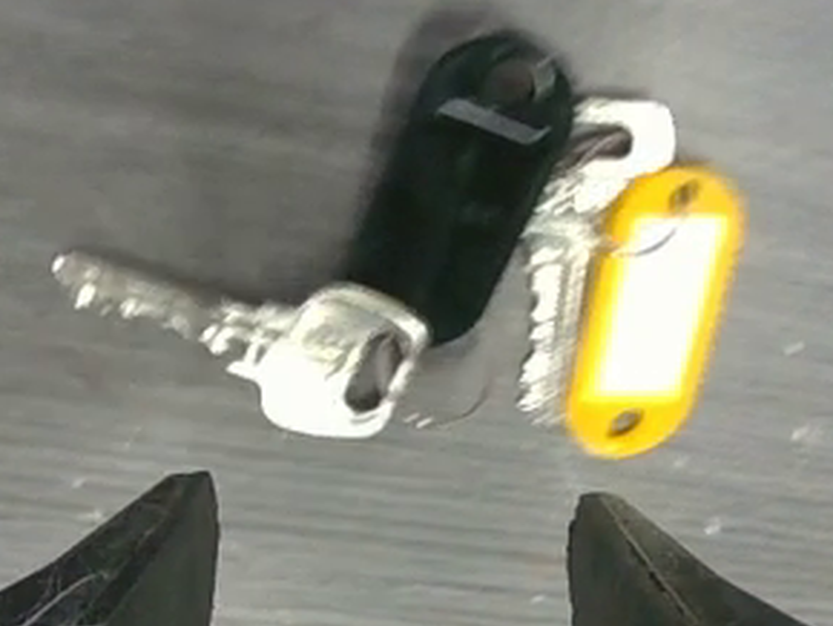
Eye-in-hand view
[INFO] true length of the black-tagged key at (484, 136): 4.0 cm
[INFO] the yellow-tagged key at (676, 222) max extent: 4.8 cm
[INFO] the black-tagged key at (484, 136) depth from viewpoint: 15.2 cm
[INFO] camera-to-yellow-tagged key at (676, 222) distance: 16.5 cm
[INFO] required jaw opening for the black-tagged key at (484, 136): 2.1 cm
